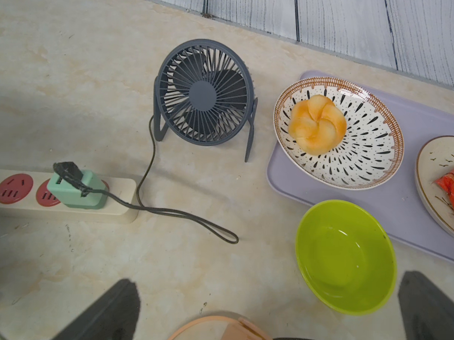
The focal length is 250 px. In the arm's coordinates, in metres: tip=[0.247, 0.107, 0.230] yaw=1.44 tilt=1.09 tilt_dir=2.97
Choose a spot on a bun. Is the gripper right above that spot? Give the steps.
Bun: at (317, 124)
Spot straight below the gripper: (241, 316)
Error right in the image ≈ 0.098 m
Error up in the image ≈ 0.219 m
Image right, in the arm's axes = (cos(yaw), sin(yaw)) = (cos(1.44), sin(1.44)) = (0.130, 0.991)
Image up, in the arm's axes = (-sin(yaw), cos(yaw)) = (-0.991, 0.130)
Move = error right * image right + error up * image up = 0.098 * (0.130, 0.991) + 0.219 * (-0.991, 0.130) = (-0.204, 0.126) m
New position = tip + move = (0.247, 0.107) + (-0.204, 0.126) = (0.043, 0.233) m
Length of the move = sqrt((-0.204)^2 + 0.126^2) = 0.240 m
Lined up (within 0.02 m)? 0.240 >= 0.02, so no
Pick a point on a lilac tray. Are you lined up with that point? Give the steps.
Lilac tray: at (406, 211)
Spot straight below the gripper: (241, 316)
Error right in the image ≈ 0.226 m
Error up in the image ≈ 0.120 m
Image right, in the arm's axes = (cos(yaw), sin(yaw)) = (cos(1.44), sin(1.44)) = (0.130, 0.991)
Image up, in the arm's axes = (-sin(yaw), cos(yaw)) = (-0.991, 0.130)
Move = error right * image right + error up * image up = 0.226 * (0.130, 0.991) + 0.120 * (-0.991, 0.130) = (-0.090, 0.240) m
New position = tip + move = (0.247, 0.107) + (-0.090, 0.240) = (0.157, 0.347) m
Length of the move = sqrt((-0.090)^2 + 0.240^2) = 0.256 m
Lined up (within 0.02 m)? 0.256 >= 0.02, so no
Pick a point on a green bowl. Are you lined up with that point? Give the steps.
Green bowl: at (344, 253)
Spot straight below the gripper: (241, 316)
Error right in the image ≈ 0.122 m
Error up in the image ≈ 0.061 m
Image right, in the arm's axes = (cos(yaw), sin(yaw)) = (cos(1.44), sin(1.44)) = (0.130, 0.991)
Image up, in the arm's axes = (-sin(yaw), cos(yaw)) = (-0.991, 0.130)
Move = error right * image right + error up * image up = 0.122 * (0.130, 0.991) + 0.061 * (-0.991, 0.130) = (-0.045, 0.129) m
New position = tip + move = (0.247, 0.107) + (-0.045, 0.129) = (0.202, 0.236) m
Length of the move = sqrt((-0.045)^2 + 0.129^2) = 0.137 m
Lined up (within 0.02 m)? 0.137 >= 0.02, so no
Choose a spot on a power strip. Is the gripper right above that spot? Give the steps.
Power strip: at (119, 206)
Spot straight below the gripper: (241, 316)
Error right in the image ≈ -0.152 m
Error up in the image ≈ 0.098 m
Image right, in the arm's axes = (cos(yaw), sin(yaw)) = (cos(1.44), sin(1.44)) = (0.130, 0.991)
Image up, in the arm's axes = (-sin(yaw), cos(yaw)) = (-0.991, 0.130)
Move = error right * image right + error up * image up = -0.152 * (0.130, 0.991) + 0.098 * (-0.991, 0.130) = (-0.117, -0.138) m
New position = tip + move = (0.247, 0.107) + (-0.117, -0.138) = (0.130, -0.031) m
Length of the move = sqrt((-0.117)^2 + (-0.138)^2) = 0.181 m
Lined up (within 0.02 m)? 0.181 >= 0.02, so no
